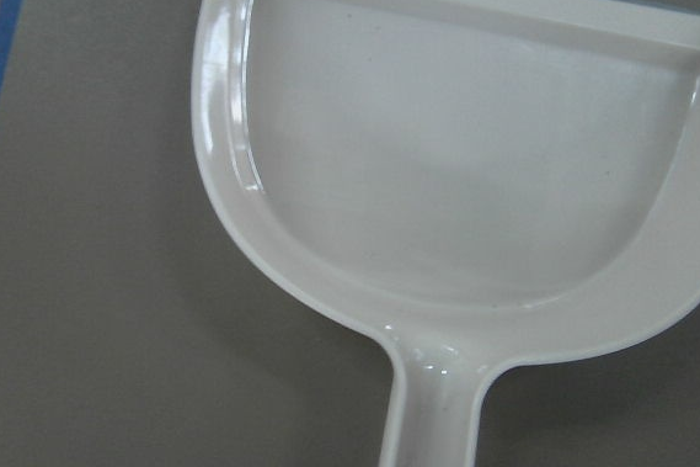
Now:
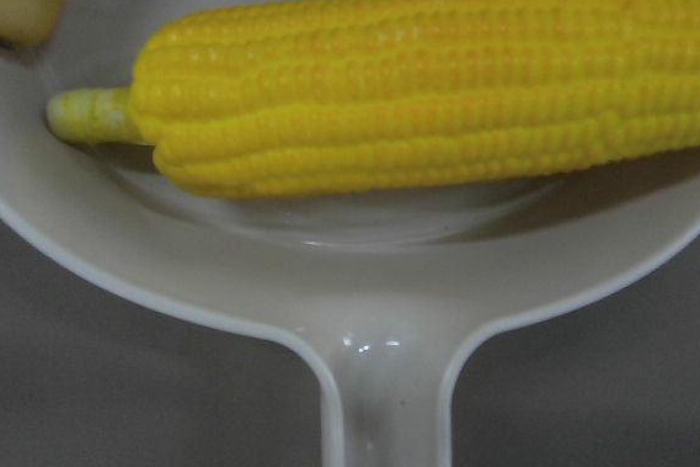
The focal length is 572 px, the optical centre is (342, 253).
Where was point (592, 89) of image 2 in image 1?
out of view
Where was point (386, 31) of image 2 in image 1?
out of view
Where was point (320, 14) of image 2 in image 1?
out of view
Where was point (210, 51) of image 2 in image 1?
out of view
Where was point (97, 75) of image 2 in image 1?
out of view
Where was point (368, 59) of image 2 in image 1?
out of view
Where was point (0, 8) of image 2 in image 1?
out of view
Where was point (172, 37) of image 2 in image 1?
out of view
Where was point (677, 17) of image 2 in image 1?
out of view
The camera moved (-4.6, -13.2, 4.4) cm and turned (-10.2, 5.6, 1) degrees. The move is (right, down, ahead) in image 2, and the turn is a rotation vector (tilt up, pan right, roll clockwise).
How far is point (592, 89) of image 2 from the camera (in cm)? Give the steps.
Match in image 1: out of view, so can't triangulate
Estimated depth ≈ 12.4 cm
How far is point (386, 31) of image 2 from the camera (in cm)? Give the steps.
Match in image 1: out of view, so can't triangulate
Estimated depth ≈ 12.7 cm
